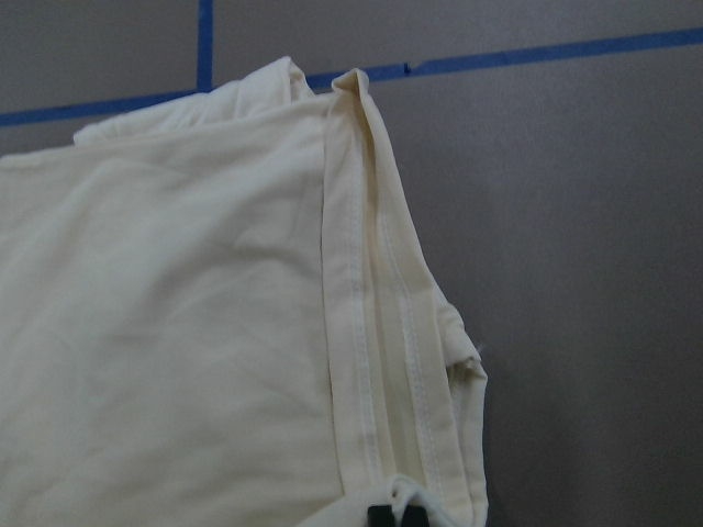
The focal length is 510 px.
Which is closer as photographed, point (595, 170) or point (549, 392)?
point (549, 392)

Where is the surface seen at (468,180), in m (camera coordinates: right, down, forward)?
(0.064, -0.045, 0.282)

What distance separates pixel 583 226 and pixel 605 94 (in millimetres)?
81

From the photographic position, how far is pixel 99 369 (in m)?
0.26

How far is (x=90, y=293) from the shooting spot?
0.914 ft

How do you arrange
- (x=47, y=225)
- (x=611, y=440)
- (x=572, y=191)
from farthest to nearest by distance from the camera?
(x=47, y=225) → (x=572, y=191) → (x=611, y=440)

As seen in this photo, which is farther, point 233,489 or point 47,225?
point 47,225

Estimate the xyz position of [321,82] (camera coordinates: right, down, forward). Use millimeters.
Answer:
(-19, -110, 311)

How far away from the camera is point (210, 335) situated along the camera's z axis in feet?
0.85

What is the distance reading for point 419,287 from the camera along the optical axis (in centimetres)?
25.6

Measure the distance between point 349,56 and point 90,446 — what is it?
0.26 metres

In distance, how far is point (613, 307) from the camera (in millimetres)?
254

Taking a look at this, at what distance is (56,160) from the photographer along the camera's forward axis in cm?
30.7

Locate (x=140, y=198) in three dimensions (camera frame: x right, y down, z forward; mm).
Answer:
(-121, -36, 290)

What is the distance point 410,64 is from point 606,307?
7.02 inches

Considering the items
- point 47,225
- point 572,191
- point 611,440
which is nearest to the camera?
point 611,440

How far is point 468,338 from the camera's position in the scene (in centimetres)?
24.7

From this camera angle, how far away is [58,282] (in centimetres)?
28.5

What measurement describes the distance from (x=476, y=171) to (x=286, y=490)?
0.19m

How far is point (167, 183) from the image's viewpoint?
28.9cm

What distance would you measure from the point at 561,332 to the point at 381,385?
9.5 centimetres

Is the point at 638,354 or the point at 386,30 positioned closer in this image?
the point at 638,354

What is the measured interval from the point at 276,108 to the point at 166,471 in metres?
0.20
